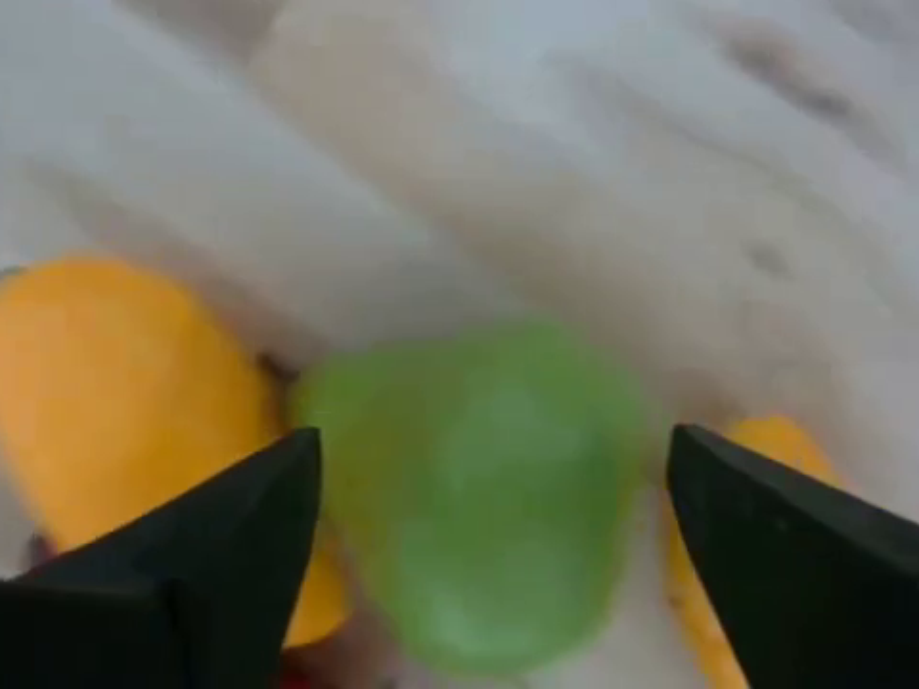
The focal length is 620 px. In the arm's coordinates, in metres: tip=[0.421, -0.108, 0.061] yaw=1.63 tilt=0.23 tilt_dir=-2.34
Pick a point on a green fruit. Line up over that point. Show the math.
Green fruit: pixel (471, 500)
Going straight down, the gripper lands at: (500, 419)
Offset right in the image ≈ -0.005 m
Offset up in the image ≈ -0.015 m
Image right, in the arm's axes = (cos(yaw), sin(yaw)) = (cos(1.63), sin(1.63)) = (-0.059, 0.998)
Image up, in the arm's axes = (-sin(yaw), cos(yaw)) = (-0.998, -0.059)
Move = offset right × image right + offset up × image up = -0.005 × (-0.059, 0.998) + (-0.015) × (-0.998, -0.059) = (0.015, -0.004) m
Goal = tip + move = (0.421, -0.108) + (0.015, -0.004) = (0.436, -0.112) m
Distance to move = √(0.015² + (-0.004)²) = 0.016 m
Lined up already (within 0.02 m)? 0.016 < 0.02, so yes
